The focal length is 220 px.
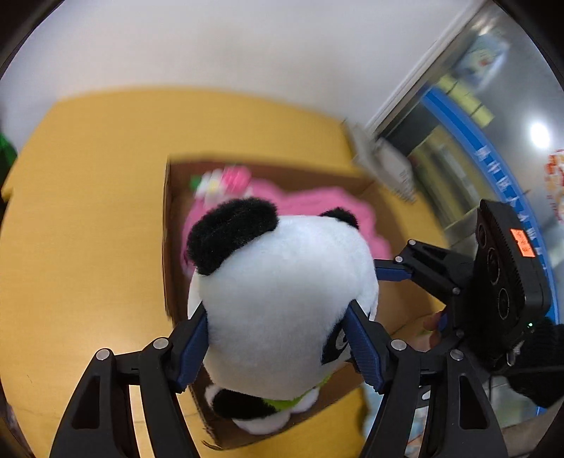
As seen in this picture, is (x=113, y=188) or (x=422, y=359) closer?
(x=422, y=359)

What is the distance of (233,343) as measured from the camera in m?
0.105

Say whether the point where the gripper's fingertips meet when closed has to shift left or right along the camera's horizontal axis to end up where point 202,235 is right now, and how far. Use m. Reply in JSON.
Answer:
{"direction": "left", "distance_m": 0.040}

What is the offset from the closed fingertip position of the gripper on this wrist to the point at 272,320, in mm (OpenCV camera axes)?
(-3, 4, -27)

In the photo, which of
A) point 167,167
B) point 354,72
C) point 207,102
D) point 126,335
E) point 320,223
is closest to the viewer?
point 320,223

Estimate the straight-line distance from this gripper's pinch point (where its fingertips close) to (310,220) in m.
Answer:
0.055

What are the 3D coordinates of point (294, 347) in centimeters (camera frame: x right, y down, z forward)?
(0.8, 5.6, 10.7)

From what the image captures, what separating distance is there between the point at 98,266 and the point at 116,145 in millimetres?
272

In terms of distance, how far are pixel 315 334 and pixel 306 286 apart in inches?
1.05

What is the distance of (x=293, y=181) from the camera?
15.73 inches

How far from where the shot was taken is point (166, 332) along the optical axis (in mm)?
238

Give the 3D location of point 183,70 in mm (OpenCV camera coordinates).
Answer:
(-293, -522, 454)

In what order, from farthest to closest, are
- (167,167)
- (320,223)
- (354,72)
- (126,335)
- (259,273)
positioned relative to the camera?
(354,72), (167,167), (126,335), (320,223), (259,273)

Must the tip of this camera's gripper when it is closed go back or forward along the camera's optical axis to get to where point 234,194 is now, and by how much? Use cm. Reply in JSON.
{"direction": "forward", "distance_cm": 8.8}

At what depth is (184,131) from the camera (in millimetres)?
419

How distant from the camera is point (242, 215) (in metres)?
0.114

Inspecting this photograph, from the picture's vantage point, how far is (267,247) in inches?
4.52

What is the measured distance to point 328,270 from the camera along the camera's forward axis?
0.115 meters

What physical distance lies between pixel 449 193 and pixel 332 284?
39.29 inches

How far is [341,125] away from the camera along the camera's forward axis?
2.634 feet

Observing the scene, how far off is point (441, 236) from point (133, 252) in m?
1.050

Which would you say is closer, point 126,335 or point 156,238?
point 126,335

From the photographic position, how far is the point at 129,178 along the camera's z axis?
0.309 metres

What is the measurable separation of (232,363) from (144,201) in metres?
0.311

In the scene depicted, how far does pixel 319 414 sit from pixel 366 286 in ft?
0.896

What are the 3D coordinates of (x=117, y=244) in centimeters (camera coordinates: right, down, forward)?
(-24.0, 0.3, 25.6)
